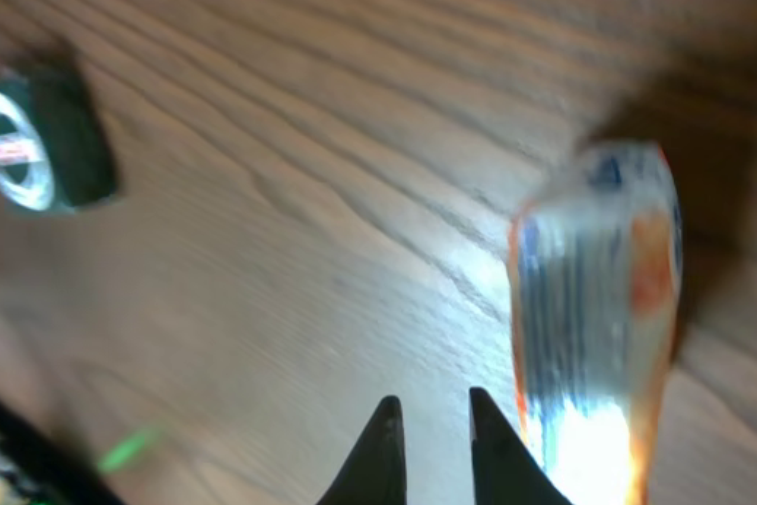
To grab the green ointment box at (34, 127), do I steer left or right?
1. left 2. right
1
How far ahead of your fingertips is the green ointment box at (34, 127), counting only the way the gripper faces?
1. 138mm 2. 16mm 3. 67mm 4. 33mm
1
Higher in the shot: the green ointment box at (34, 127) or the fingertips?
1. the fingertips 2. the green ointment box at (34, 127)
2
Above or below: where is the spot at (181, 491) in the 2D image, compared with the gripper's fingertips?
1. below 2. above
1
